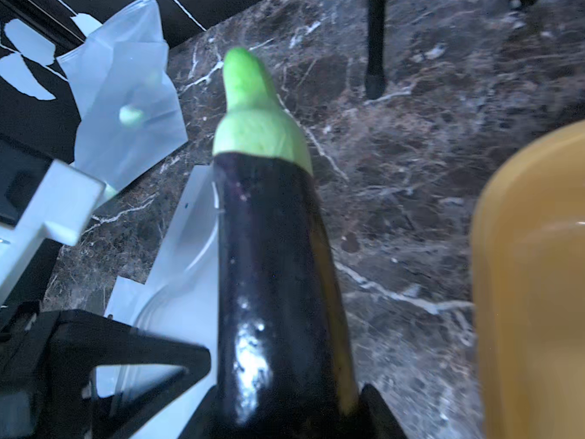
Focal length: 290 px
Which is closest to the camera between pixel (287, 103) and pixel (316, 421)? pixel (316, 421)
Which is closest to the camera between pixel (167, 123) and pixel (538, 191)? pixel (538, 191)
Which is closest to the camera between pixel (283, 355) and pixel (574, 257)? pixel (283, 355)
Measure the straight-line distance from pixel (316, 421) to pixel (283, 355). (in centimeters) Just the number. 1.5
Camera distance of pixel (573, 331)? (in centimeters) Just the number. 15.9
